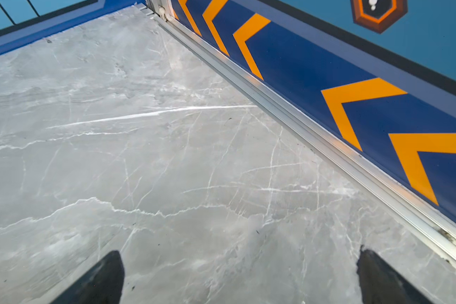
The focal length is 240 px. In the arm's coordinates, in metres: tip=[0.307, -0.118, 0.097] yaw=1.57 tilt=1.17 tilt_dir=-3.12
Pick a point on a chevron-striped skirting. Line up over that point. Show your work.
Chevron-striped skirting: pixel (422, 112)
Going straight down, the gripper lands at: (245, 295)
Offset right in the picture: about 0.156 m
Offset up in the picture: about 0.117 m
Picture right, in the arm's axes = (cos(yaw), sin(yaw)) = (cos(1.57), sin(1.57)) = (0.001, 1.000)
Picture up, in the arm's axes = (-sin(yaw), cos(yaw)) = (-1.000, 0.001)
Move = offset right * picture right + offset up * picture up = 0.156 * (0.001, 1.000) + 0.117 * (-1.000, 0.001) = (-0.117, 0.156) m
Target = tip + move = (0.307, -0.118) + (-0.117, 0.156) = (0.190, 0.038) m
Distance to move = sqrt((-0.117)^2 + 0.156^2) = 0.195 m
Lined up already (within 0.02 m)? 0.195 >= 0.02, so no
